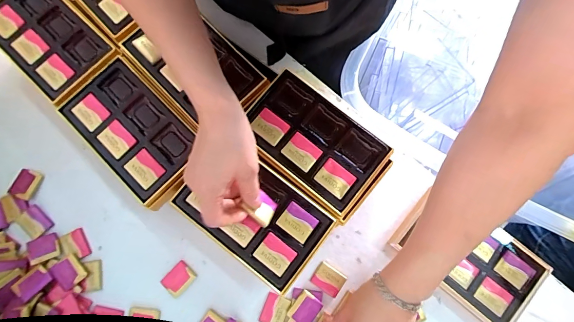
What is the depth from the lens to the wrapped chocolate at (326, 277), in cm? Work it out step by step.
Edges: (315, 269), (341, 288)
True size parallel to the image plane: about 4.3 cm
Size in pixels = sqrt((341 - 315)^2 + (288 - 269)^2) = 32 px
Focal length: about 340 px
Depth = focal length * true size / size in pixels = 340 * 4.3 / 32 = 45.7 cm
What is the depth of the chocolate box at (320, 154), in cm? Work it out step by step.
Edges: (257, 100), (370, 190)
True size parallel to the image plane: about 17.0 cm
Size in pixels = sqrt((370 - 257)^2 + (190 - 100)^2) = 144 px
Depth = focal length * true size / size in pixels = 340 * 17.0 / 144 = 40.1 cm
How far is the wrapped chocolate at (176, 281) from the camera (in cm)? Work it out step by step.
Edges: (190, 267), (167, 290)
True size parallel to the image plane: about 4.4 cm
Size in pixels = sqrt((190 - 167)^2 + (290 - 267)^2) = 33 px
Depth = focal length * true size / size in pixels = 340 * 4.4 / 33 = 45.3 cm
